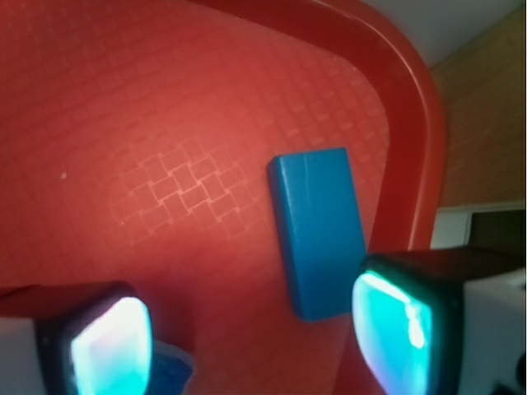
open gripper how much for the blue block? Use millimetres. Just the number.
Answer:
31
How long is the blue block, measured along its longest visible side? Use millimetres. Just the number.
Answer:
60
